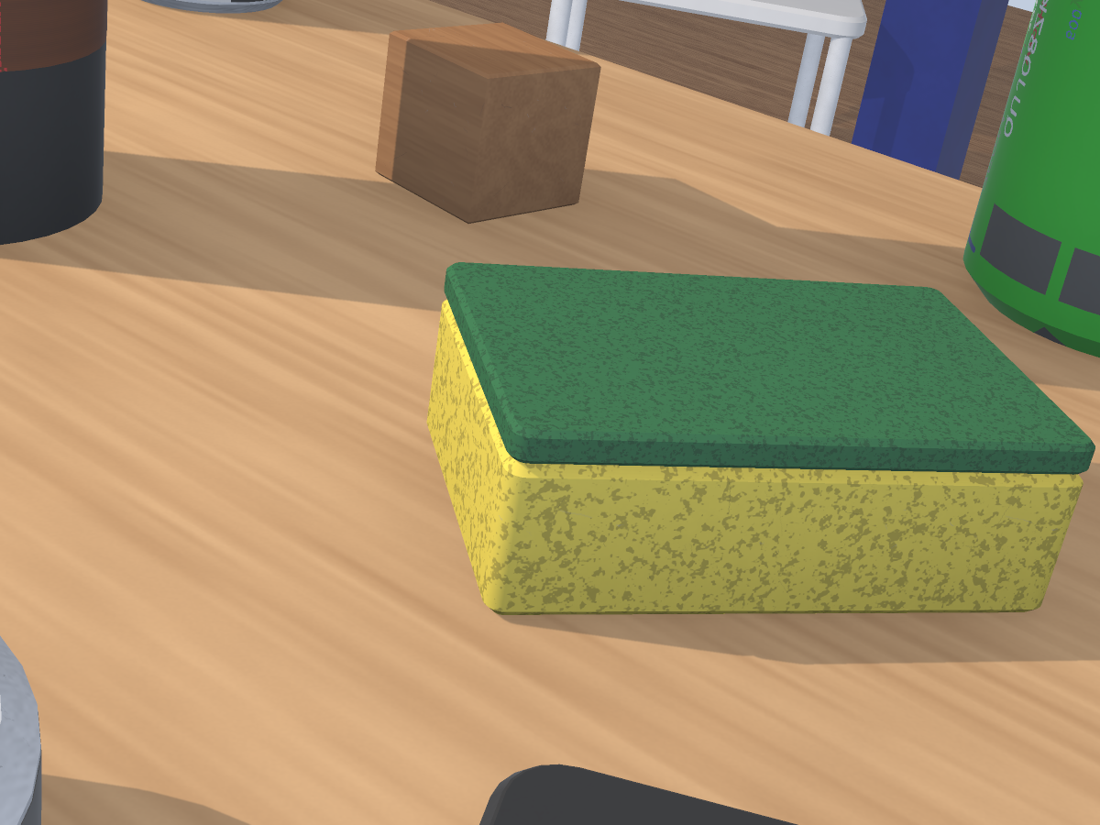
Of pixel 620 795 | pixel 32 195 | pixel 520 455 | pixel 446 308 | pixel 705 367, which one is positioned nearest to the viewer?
pixel 620 795

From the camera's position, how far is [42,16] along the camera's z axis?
0.348 m

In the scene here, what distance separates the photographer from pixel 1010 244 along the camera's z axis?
406mm

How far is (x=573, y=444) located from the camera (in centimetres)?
24.9

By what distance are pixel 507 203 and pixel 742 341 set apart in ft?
0.488

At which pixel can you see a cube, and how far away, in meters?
(485, 120), 0.406 meters

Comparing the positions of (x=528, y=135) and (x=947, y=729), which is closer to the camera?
(x=947, y=729)

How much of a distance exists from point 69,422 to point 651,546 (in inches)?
4.46

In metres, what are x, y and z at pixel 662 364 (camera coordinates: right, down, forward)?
(0.019, -0.008, 0.276)

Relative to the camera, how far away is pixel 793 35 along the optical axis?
4041 millimetres

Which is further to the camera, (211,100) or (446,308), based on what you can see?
(211,100)

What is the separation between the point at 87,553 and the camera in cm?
26.2

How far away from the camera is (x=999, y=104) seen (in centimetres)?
372.7

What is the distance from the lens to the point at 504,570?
0.258 m

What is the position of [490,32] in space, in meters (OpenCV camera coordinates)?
(-0.016, -0.103, 0.437)

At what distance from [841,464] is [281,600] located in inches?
3.65

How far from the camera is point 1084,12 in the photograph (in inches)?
14.86

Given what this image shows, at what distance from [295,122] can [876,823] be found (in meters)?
0.304
